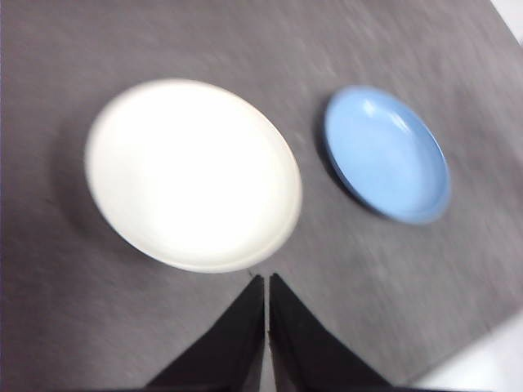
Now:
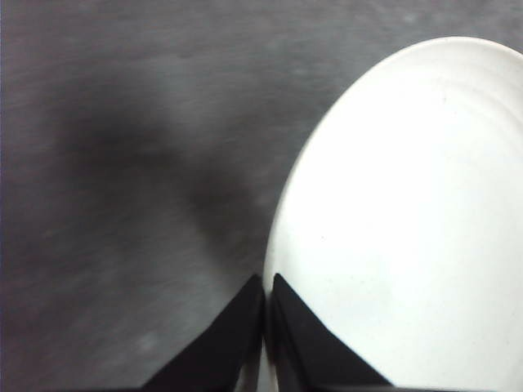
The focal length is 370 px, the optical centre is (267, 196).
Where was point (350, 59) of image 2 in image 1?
[328, 40]
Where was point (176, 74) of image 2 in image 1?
[223, 20]
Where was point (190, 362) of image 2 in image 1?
on the gripper
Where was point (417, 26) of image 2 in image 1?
[371, 33]
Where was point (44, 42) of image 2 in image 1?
out of view
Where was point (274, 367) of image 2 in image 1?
on the gripper
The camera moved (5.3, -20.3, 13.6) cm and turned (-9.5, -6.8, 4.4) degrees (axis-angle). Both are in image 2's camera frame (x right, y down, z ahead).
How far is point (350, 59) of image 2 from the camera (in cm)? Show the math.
In image 1: (328, 40)
Lens distortion: small
Without the rotation = (328, 40) rotated by (9.5, 6.8, -4.4) degrees = (366, -51)
Parallax in y = -51 − 59 = -110 px
Pixels from centre = -51 − 196 = -247 px
Depth = (focal length × move down − pixels from centre × move ahead) ÷ parallax = (370 × (-20.3) − (-247) × 13.6) ÷ (-110) = (-7511 − (-3359.2)) ÷ (-110) = -4151.8 ÷ (-110) = 37.7 cm
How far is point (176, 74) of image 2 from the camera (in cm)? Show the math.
In image 1: (223, 20)
Lens distortion: small
Without the rotation = (223, 20) rotated by (9.5, 6.8, -4.4) degrees = (248, -57)
Parallax in y = -57 − 74 = -131 px
Pixels from centre = -57 − 196 = -253 px
Depth = (focal length × move down − pixels from centre × move ahead) ÷ parallax = (370 × (-20.3) − (-253) × 13.6) ÷ (-131) = (-7511 − (-3440.8)) ÷ (-131) = -4070.2 ÷ (-131) = 31.1 cm
